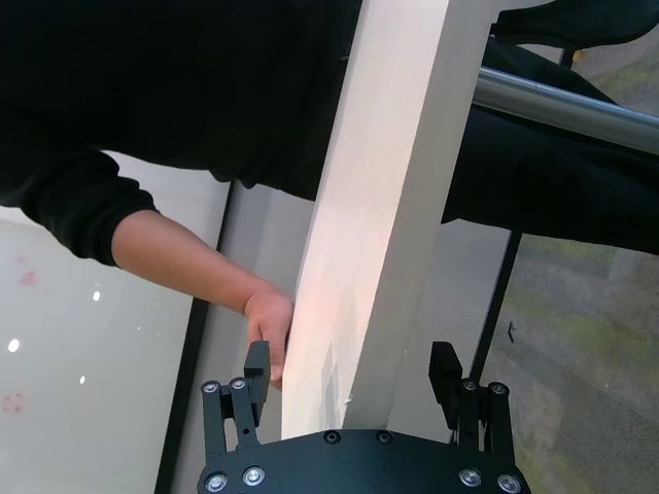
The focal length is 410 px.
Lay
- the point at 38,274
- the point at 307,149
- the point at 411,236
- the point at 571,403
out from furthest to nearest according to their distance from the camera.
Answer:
1. the point at 38,274
2. the point at 571,403
3. the point at 307,149
4. the point at 411,236

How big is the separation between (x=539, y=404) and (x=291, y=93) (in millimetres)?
1108

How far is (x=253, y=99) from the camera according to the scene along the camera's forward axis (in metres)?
0.544

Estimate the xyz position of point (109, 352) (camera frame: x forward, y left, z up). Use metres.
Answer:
(1.303, 0.699, -0.329)

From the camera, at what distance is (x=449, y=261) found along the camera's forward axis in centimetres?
142.0

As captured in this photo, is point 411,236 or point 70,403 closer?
point 411,236

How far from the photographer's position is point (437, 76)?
0.136 meters

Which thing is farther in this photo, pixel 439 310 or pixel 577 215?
pixel 439 310

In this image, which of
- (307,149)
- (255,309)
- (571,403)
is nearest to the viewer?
(255,309)

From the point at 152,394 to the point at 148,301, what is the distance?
32.4 cm

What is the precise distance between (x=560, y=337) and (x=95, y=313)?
4.610 feet

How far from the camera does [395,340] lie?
0.137m

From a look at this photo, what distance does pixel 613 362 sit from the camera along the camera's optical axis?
942 millimetres

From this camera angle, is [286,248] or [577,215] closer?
[577,215]

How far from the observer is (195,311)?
4.288 feet

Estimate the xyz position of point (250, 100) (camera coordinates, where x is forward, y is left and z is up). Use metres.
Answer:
(0.544, 0.100, 0.204)

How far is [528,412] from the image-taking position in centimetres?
118.8

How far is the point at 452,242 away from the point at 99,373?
1263 millimetres

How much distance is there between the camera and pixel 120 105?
0.514 metres

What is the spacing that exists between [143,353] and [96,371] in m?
0.162

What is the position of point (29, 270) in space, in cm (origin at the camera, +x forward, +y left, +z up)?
(123.7, 91.4, -5.9)

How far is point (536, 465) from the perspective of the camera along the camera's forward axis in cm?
110.4

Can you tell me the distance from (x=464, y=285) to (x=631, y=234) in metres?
0.792
